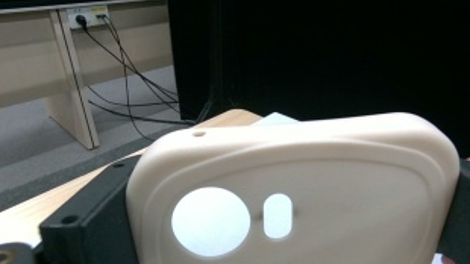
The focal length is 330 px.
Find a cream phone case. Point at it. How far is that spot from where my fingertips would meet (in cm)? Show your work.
Where the fingertips would meet: pixel (290, 169), depth ≈ 11.4 cm
Cream phone case: pixel (334, 261), depth ≈ 8.9 cm
Ahead = object depth - fingertip depth = 8.9 - 11.4 = -2.5 cm
Right of the fingertips ≈ 1.0 cm
Down from the fingertips ≈ 2.3 cm
Distance = sqrt(ahead^2 + right^2 + down^2) = sqrt((-2.5)^2 + 1.0^2 + 2.3^2) = 3.5 cm
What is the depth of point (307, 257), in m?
0.09
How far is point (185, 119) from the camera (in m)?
1.61
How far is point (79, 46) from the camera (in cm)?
144.5
